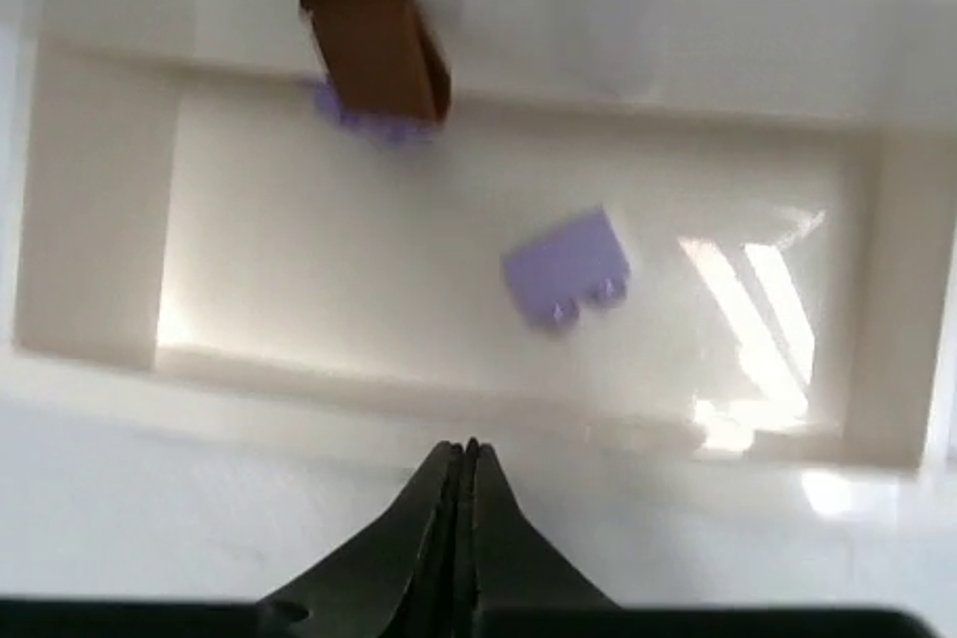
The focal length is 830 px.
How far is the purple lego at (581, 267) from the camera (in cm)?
23.5
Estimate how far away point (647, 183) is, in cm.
26.1
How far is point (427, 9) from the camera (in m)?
0.141
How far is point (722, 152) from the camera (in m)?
0.255
